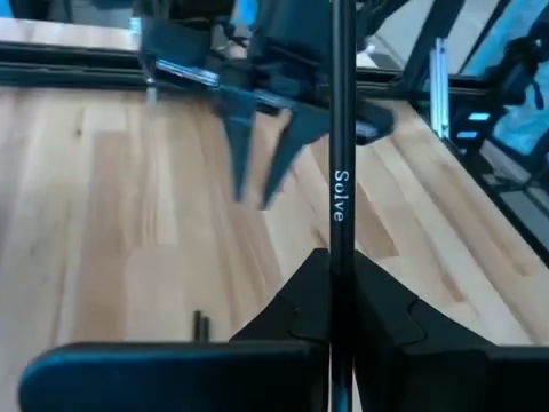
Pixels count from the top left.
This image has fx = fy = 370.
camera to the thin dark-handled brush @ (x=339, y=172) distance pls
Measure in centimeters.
8.5
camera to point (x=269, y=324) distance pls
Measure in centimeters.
6.4
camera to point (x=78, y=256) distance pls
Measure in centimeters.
32.2
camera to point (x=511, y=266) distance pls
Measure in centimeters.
39.5
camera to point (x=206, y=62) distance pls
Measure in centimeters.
26.1
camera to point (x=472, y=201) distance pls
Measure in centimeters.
46.4
